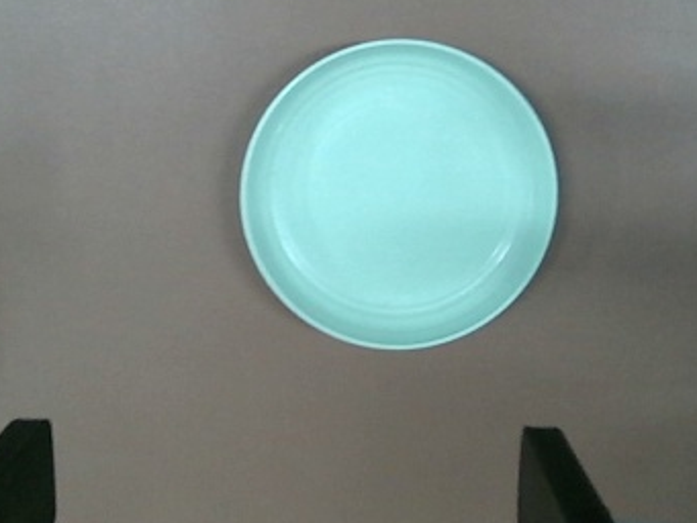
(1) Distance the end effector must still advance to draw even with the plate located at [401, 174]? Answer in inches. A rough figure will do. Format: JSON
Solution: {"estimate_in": 14}
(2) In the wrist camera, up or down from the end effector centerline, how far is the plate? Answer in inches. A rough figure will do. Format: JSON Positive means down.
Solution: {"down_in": -1}
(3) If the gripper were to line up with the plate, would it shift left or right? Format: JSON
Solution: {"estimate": "right"}
